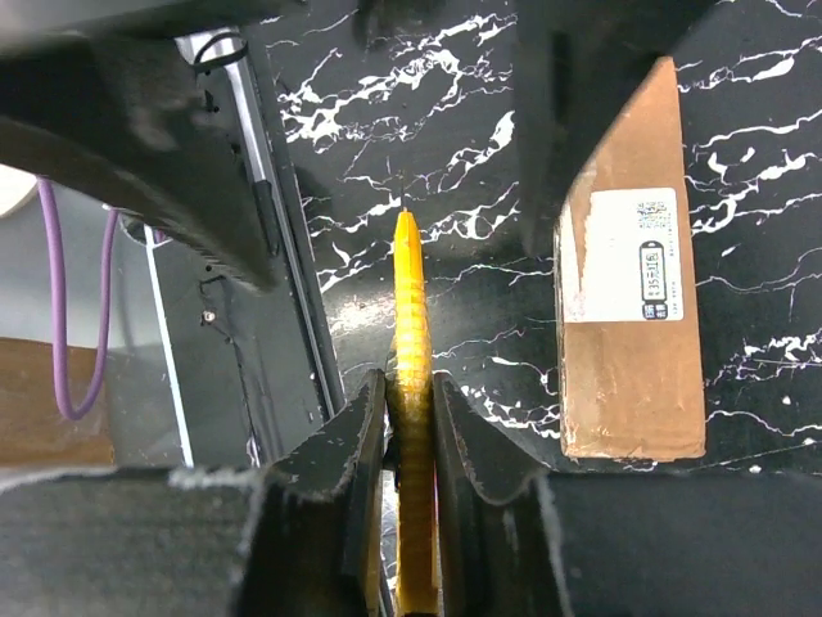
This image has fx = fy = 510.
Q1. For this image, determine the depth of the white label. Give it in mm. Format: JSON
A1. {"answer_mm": 281}

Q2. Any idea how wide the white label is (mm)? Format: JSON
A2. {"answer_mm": 64}

